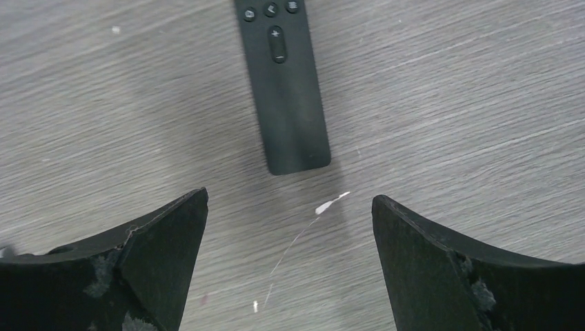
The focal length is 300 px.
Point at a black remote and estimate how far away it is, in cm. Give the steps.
Pixel: (273, 20)
Edges: (252, 88), (316, 76)
Size in the image = sqrt((316 - 252)**2 + (88 - 76)**2) = 65 px
Physical size ~ 3.7 cm
Depth = focal length * physical size / size in the image = 300 * 3.7 / 65 = 17.1 cm
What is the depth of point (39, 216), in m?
0.189
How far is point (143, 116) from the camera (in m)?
0.180
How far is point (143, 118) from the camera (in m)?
0.181
